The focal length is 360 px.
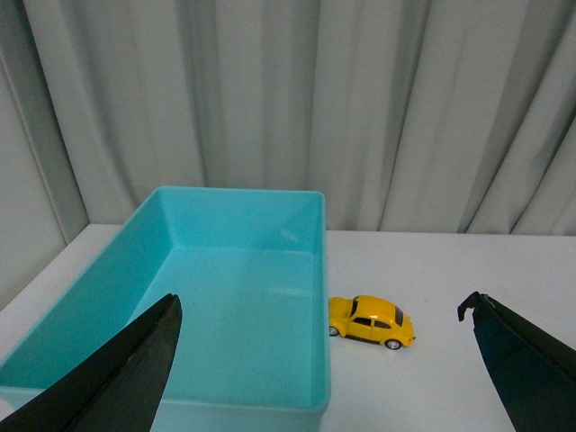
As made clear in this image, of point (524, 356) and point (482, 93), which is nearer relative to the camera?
point (524, 356)

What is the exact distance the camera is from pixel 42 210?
1.690ft

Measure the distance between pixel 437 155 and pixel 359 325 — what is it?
274mm

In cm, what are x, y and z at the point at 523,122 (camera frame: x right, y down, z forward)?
(32.2, -13.4, 48.6)

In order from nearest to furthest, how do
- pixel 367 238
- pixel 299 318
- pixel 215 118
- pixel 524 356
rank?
1. pixel 524 356
2. pixel 299 318
3. pixel 215 118
4. pixel 367 238

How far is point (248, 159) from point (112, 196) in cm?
23.7

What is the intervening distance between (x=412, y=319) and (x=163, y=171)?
1.334 feet

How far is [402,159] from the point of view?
0.517 m

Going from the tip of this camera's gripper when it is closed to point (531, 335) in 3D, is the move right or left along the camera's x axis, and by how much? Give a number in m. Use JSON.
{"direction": "right", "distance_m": 0.046}

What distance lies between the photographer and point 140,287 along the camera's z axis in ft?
1.503

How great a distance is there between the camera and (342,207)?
1.897ft

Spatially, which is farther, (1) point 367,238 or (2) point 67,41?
(1) point 367,238

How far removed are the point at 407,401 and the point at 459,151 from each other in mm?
340

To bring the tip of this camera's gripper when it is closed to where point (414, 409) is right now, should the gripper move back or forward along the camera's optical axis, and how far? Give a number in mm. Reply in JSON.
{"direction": "forward", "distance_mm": 243}

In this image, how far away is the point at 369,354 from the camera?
395mm

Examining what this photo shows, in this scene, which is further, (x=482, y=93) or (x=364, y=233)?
(x=364, y=233)

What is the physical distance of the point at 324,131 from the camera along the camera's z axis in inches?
19.72

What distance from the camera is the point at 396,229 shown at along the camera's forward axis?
0.602m

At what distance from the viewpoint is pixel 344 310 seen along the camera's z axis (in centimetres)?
41.0

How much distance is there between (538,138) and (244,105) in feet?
1.350

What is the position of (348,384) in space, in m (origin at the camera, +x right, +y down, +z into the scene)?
(0.062, 0.166, 0.364)

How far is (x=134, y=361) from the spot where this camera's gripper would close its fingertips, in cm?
5.0

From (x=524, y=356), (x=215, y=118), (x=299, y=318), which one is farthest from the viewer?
(x=215, y=118)

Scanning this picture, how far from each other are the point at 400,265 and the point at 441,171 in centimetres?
15.0

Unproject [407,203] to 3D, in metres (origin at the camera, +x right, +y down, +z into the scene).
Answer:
(0.188, -0.027, 0.565)

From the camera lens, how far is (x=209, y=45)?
45.6 centimetres

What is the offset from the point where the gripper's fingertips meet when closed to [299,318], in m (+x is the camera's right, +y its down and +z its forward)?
(0.005, 0.095, 0.332)
